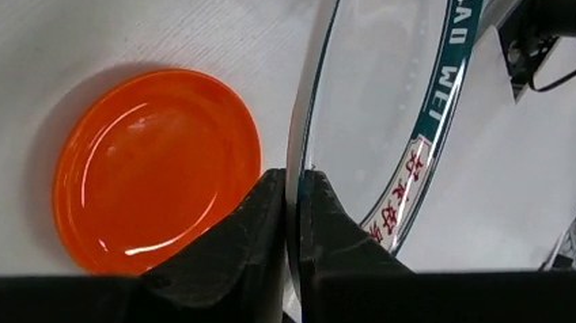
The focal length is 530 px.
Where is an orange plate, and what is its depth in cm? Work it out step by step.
Location: (160, 159)
Edges: (60, 234), (239, 99)
Span in pixels = √((239 - 60)² + (234 - 99)²) = 224 px
Physical span ≈ 14.4 cm
Depth = focal length · physical span / span in pixels = 530 · 14.4 / 224 = 34.1 cm
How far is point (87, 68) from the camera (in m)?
0.32
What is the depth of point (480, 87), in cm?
63.6
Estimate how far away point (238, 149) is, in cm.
39.4
